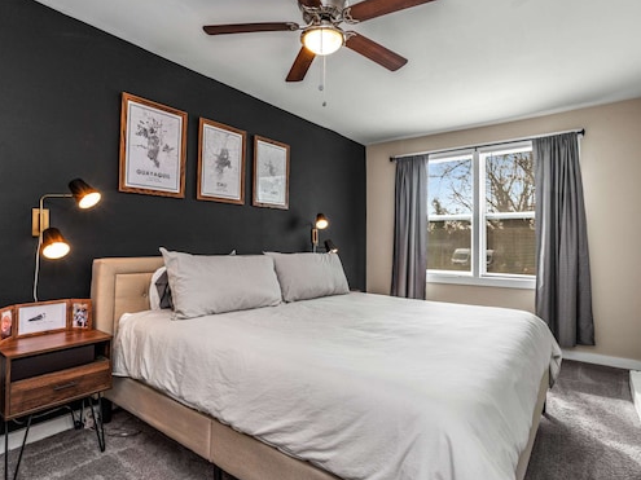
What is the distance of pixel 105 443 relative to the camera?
6.90 ft

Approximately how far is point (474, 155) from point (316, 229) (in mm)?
2068

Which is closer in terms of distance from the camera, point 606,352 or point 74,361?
point 74,361

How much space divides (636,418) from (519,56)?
2.65 meters

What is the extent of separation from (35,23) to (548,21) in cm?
312

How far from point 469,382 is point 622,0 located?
2.39m

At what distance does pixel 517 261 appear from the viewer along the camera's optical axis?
4132 mm

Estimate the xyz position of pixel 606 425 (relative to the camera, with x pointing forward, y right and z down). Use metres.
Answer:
(2.36, 1.84, 1.19)

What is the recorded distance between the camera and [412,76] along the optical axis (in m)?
3.08

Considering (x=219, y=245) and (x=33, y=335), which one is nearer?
(x=33, y=335)

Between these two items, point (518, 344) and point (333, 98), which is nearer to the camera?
point (518, 344)

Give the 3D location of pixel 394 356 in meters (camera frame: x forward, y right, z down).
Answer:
(1.52, 0.30, 0.48)

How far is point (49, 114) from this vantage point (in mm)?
2250

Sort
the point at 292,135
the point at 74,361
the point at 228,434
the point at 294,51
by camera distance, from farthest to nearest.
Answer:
1. the point at 292,135
2. the point at 294,51
3. the point at 74,361
4. the point at 228,434

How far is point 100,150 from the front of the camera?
8.15ft

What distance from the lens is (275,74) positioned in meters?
3.08

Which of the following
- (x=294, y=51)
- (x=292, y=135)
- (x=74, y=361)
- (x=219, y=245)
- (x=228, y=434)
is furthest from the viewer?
(x=292, y=135)

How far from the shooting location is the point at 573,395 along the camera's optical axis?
284 cm

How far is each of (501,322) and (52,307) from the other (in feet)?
8.59

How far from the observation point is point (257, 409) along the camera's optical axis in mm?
1484

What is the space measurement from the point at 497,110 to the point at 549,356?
8.66 feet

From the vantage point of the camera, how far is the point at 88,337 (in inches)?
81.6

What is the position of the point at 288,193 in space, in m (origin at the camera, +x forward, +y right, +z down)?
(3.90, -0.34, -0.49)
